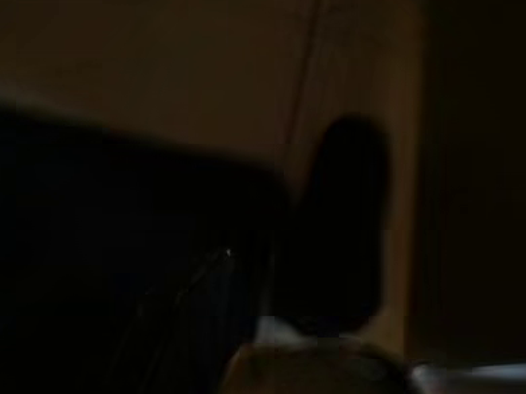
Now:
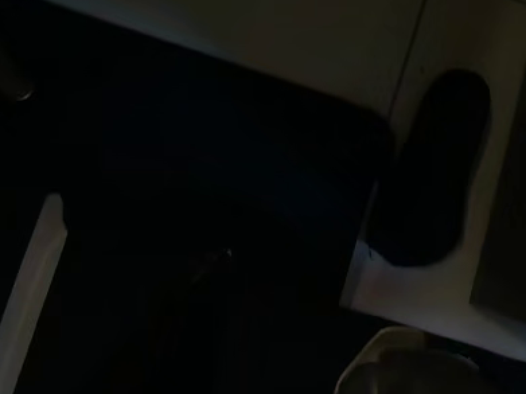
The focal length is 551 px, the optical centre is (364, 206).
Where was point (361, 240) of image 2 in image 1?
[264, 312]
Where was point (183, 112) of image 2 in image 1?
[30, 179]
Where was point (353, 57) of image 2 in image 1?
[235, 109]
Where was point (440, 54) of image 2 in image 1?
[329, 103]
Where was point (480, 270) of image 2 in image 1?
[408, 327]
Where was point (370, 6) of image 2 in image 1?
[249, 59]
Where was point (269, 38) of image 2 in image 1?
[137, 94]
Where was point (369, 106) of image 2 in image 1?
[258, 160]
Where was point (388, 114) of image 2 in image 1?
[280, 167]
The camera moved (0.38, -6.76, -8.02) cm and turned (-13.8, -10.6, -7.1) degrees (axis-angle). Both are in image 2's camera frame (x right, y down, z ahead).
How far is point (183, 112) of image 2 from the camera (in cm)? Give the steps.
In image 1: (30, 179)
Lens distortion: small
Corrected for the turn = (30, 179) rotated by (13.8, 10.6, 7.1) degrees = (158, 16)
Shift in y = 16 - 112 = -96 px
Pixels from centre = 16 - 206 = -190 px
Depth = (focal length × move down - pixels from centre × move ahead) / shift = (551 × (-6.76) - (-190) × (-8.02)) / (-96) = (-3724.76 - 1523.8) / (-96) = -5248.56 / (-96) = 54.7 cm
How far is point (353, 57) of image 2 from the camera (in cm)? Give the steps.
In image 1: (235, 109)
Lens distortion: small
Corrected for the turn = (235, 109) rotated by (13.8, 10.6, 7.1) degrees = (356, -43)
Shift in y = -43 - 57 = -100 px
Pixels from centre = -43 - 206 = -249 px
Depth = (focal length × move down - pixels from centre × move ahead) / shift = (551 × (-6.76) - (-249) × (-8.02)) / (-100) = (-3724.76 - 1996.98) / (-100) = -5721.74 / (-100) = 57.2 cm
